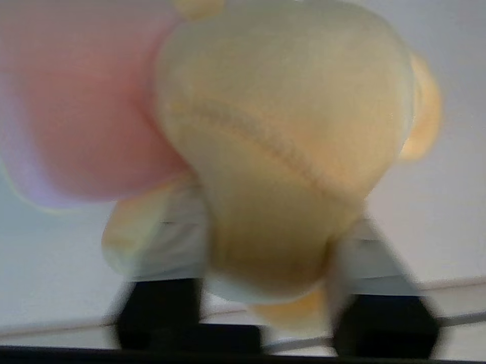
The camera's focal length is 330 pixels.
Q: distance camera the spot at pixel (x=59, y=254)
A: 174 mm.
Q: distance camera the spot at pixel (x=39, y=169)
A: 174 mm.
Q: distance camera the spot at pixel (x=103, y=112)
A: 177 mm.
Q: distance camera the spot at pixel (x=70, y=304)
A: 174 mm.
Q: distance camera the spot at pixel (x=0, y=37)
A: 172 mm.
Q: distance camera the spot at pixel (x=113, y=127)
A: 177 mm.
